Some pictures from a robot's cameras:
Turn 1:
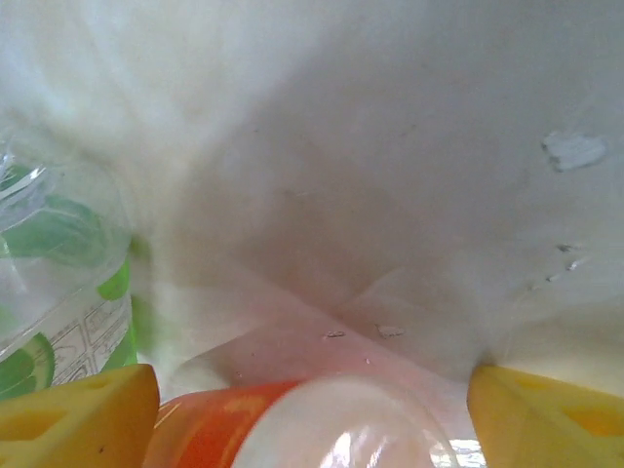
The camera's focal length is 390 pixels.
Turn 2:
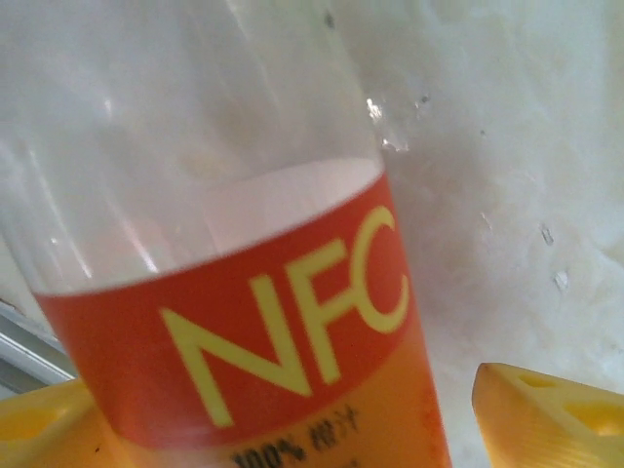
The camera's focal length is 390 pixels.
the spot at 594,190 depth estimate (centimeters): 9.7
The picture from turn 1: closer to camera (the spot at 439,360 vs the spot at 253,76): spot at 253,76
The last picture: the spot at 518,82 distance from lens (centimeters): 8.6
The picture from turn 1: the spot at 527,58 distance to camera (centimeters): 5.2
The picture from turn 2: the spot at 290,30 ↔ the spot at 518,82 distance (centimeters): 5.2
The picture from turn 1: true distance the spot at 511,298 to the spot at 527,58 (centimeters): 4.4
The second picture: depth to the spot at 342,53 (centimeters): 8.3
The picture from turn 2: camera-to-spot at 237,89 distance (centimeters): 8.5
